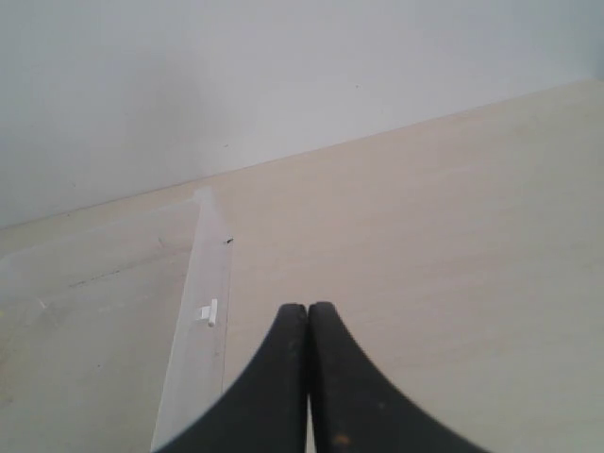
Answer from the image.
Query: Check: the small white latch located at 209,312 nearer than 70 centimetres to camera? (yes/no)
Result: yes
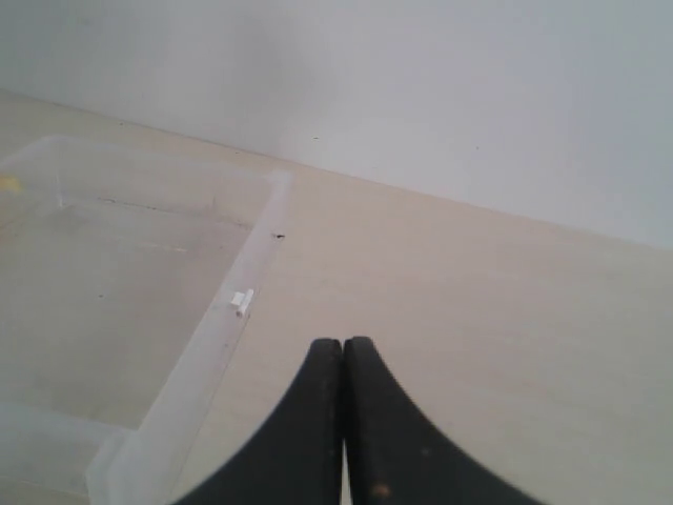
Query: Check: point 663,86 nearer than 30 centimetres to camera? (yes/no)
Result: no
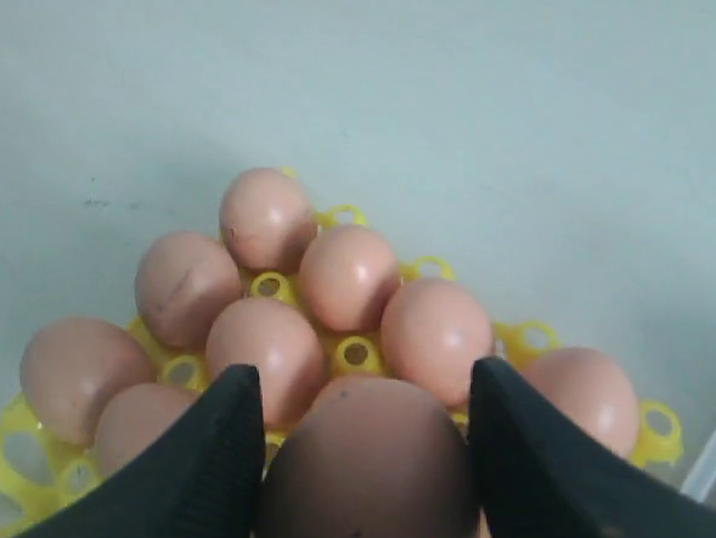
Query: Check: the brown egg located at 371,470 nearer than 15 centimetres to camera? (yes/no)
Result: yes
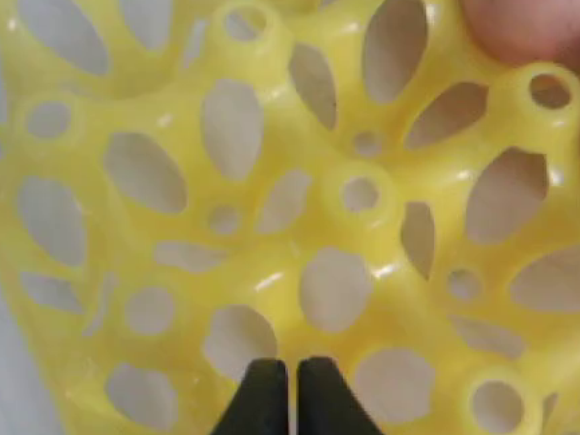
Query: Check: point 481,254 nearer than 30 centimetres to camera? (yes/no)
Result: yes
